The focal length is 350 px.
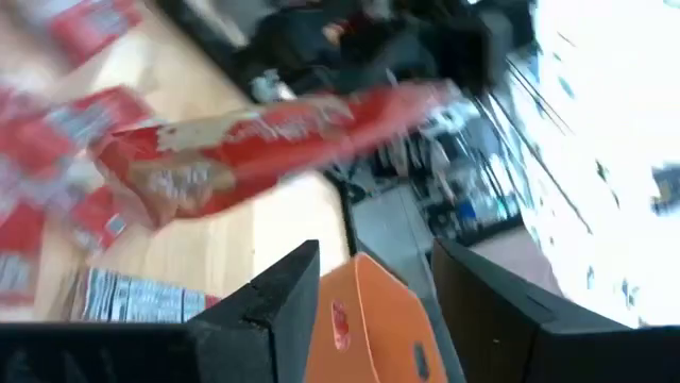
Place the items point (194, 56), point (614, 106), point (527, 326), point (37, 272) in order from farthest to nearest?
point (614, 106)
point (194, 56)
point (37, 272)
point (527, 326)

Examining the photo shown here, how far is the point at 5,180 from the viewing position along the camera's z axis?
223mm

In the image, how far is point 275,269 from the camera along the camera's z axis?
0.081 metres

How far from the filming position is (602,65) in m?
3.236

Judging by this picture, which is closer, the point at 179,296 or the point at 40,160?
the point at 40,160

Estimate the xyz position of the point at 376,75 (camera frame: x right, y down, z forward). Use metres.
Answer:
(0.023, -0.077, 0.223)

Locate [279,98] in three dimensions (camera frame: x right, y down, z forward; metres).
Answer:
(-0.118, -0.183, 0.663)

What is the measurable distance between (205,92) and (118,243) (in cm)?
28.9

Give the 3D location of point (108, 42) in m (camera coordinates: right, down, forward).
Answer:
(-0.249, -0.162, 0.364)

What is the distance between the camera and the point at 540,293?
6.8 cm

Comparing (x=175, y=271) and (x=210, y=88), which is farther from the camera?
(x=210, y=88)

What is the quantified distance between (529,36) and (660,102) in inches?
148.25

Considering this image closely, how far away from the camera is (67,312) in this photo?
9.02 inches

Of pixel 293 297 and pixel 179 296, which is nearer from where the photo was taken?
pixel 293 297

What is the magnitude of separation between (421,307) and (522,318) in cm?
57.4

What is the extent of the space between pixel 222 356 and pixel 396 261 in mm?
4241

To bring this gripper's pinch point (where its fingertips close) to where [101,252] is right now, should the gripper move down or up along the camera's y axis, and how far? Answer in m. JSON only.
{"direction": "down", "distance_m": 0.029}

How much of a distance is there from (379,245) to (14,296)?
3720 mm

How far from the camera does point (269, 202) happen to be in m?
0.534

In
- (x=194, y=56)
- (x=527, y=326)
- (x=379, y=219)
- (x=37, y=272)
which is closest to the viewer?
(x=527, y=326)

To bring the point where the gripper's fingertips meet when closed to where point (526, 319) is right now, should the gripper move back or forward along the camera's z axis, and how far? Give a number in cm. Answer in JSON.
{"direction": "back", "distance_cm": 5.0}

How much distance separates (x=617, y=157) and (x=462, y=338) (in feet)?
13.557

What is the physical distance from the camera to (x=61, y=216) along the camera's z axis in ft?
0.798

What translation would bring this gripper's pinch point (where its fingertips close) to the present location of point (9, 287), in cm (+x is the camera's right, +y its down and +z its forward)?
(-21.1, 3.8, 9.6)

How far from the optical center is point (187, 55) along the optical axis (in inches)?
19.71

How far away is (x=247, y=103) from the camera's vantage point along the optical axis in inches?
23.83

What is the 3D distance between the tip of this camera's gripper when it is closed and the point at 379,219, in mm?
4174
